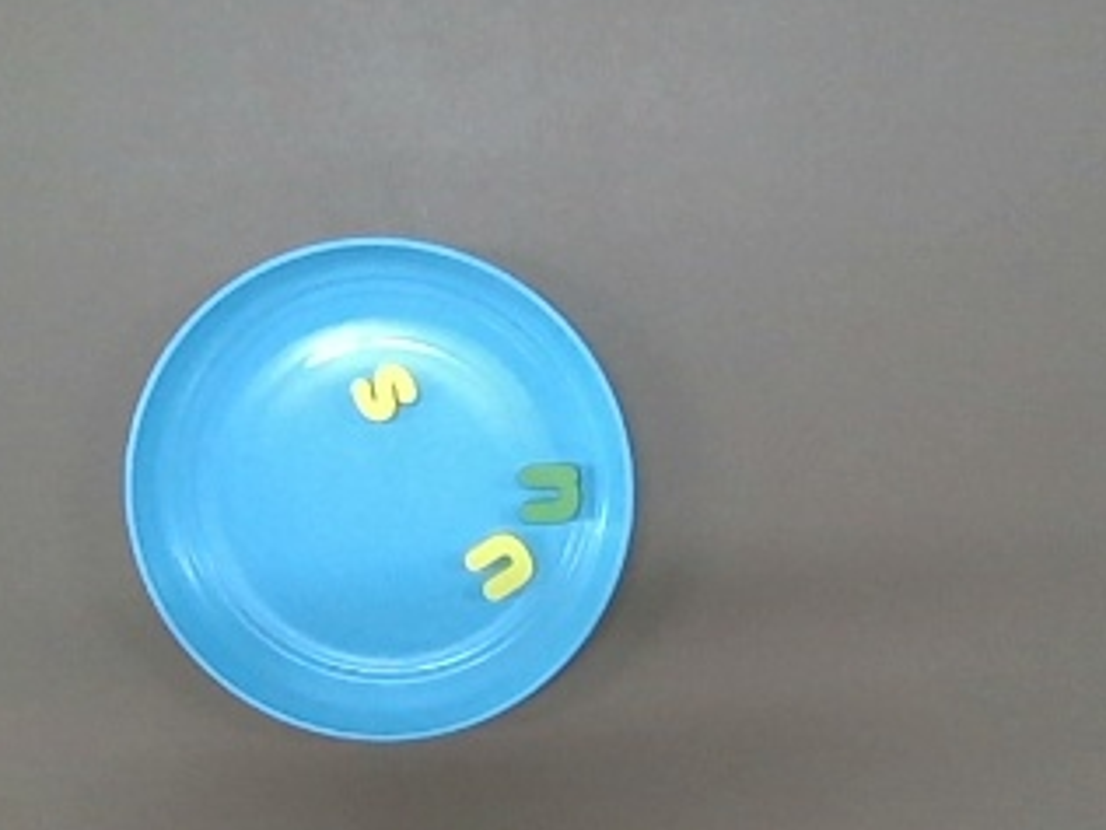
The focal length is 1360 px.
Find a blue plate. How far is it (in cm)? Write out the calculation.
Pixel: (383, 467)
Opposite edges: (127, 490), (631, 490)
Apparent span = 631 - 127 = 504 px
True span ≈ 19.6 cm
Distance from the camera = focal length × true span / apparent span = 1360 × 19.6 / 504 = 52.9 cm
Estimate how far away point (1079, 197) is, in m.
0.537
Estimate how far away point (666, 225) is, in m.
0.538
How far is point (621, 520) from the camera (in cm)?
52.9
